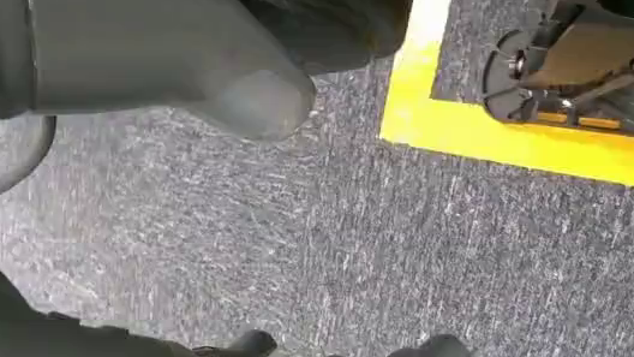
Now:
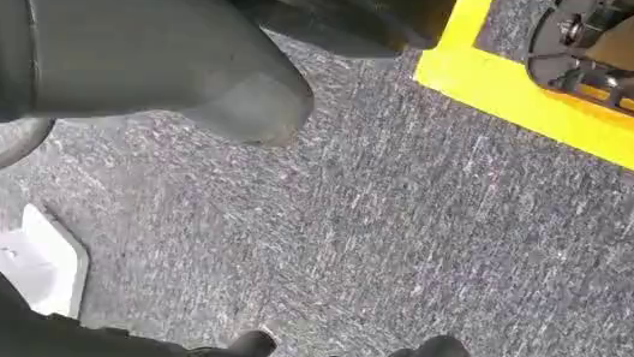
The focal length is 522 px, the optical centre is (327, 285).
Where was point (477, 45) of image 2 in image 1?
[433, 96]
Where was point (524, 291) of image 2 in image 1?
[529, 317]
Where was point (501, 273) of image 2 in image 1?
[502, 304]
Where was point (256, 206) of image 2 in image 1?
[249, 285]
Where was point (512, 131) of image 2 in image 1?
[483, 167]
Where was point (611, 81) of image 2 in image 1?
[566, 102]
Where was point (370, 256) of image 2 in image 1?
[370, 313]
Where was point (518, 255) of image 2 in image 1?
[515, 283]
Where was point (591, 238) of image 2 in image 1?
[582, 253]
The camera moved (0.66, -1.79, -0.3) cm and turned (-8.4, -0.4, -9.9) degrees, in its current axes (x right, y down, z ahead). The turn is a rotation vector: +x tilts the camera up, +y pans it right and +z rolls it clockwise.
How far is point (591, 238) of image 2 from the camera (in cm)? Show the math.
In image 1: (582, 253)
Lens distortion: small
Corrected for the turn = (582, 253) rotated by (8.4, 0.4, 9.9) degrees = (598, 221)
Shift in y = 221 - 238 = -17 px
Pixels from centre = 221 - 285 = -64 px
Depth = (focal length * move down - pixels from centre * move ahead) / shift = (522 * (-1.79) - (-64) * (-0.3)) / (-17) = (-934.38 - 19.2) / (-17) = -953.58 / (-17) = 56.1 cm
